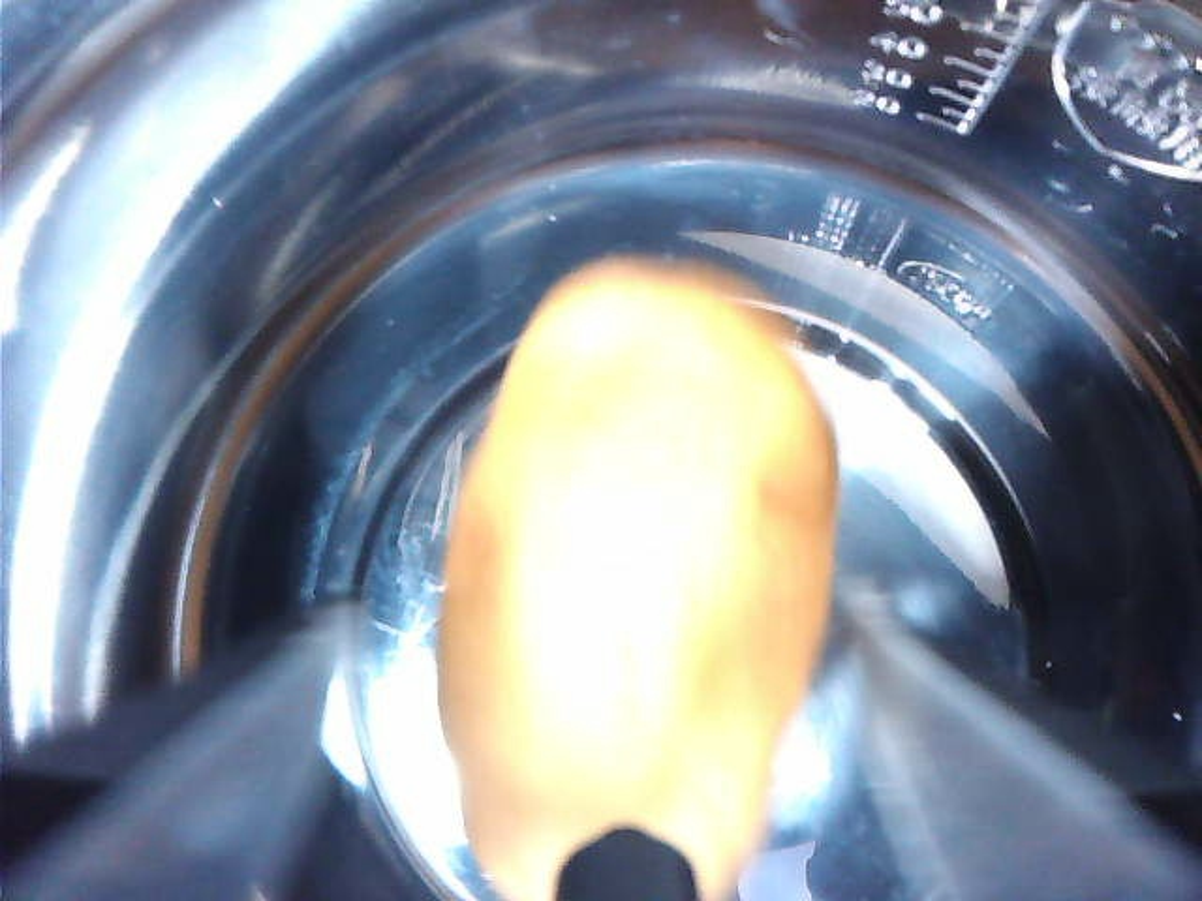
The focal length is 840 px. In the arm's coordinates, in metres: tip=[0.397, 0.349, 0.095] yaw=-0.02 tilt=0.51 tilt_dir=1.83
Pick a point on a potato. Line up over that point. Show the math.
Potato: at (639, 622)
Going straight down, the gripper lands at: (615, 611)
Offset right in the image ≈ 0.010 m
Offset up in the image ≈ 0.002 m
Image right, in the arm's axes = (cos(yaw), sin(yaw)) = (cos(-0.02), sin(-0.02)) = (1.000, -0.020)
Image up, in the arm's axes = (-sin(yaw), cos(yaw)) = (0.020, 1.000)
Move = offset right × image right + offset up × image up = 0.010 × (1.000, -0.020) + 0.002 × (0.020, 1.000) = (0.010, 0.002) m
Goal = tip + move = (0.397, 0.349) + (0.010, 0.002) = (0.407, 0.351) m
Length of the move = √(0.010² + 0.002²) = 0.010 m
Lined up to begin with (within 0.02 m)? 0.010 < 0.02, so yes
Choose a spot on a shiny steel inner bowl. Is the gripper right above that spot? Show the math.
Shiny steel inner bowl: at (171, 376)
Going straight down, the gripper lands at: (615, 611)
Offset right in the image ≈ -0.069 m
Offset up in the image ≈ 0.036 m
Image right, in the arm's axes = (cos(yaw), sin(yaw)) = (cos(-0.02), sin(-0.02)) = (1.000, -0.020)
Image up, in the arm's axes = (-sin(yaw), cos(yaw)) = (0.020, 1.000)
Move = offset right × image right + offset up × image up = -0.069 × (1.000, -0.020) + 0.036 × (0.020, 1.000) = (-0.068, 0.037) m
Goal = tip + move = (0.397, 0.349) + (-0.068, 0.037) = (0.329, 0.386) m
Length of the move = √((-0.068)² + 0.037²) = 0.077 m
Lined up (within 0.02 m)? 0.077 ≥ 0.02, so no
